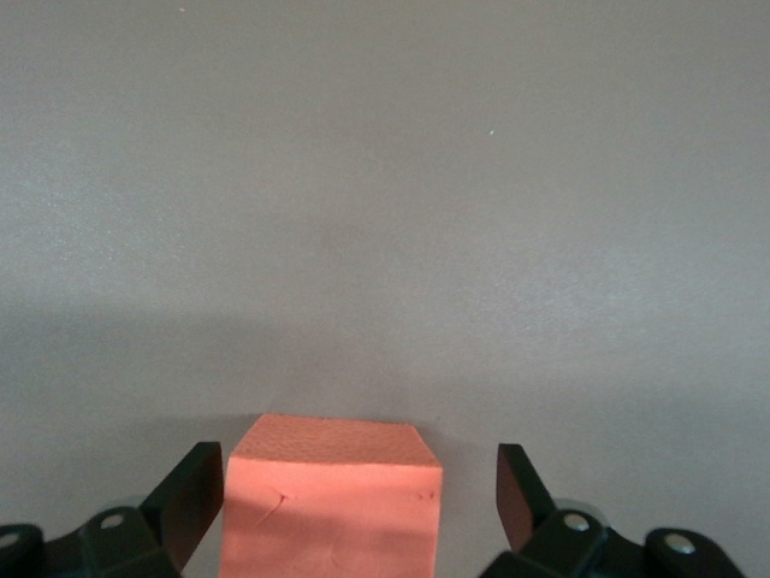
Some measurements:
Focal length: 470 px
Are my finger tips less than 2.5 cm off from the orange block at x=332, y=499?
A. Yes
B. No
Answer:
B. No
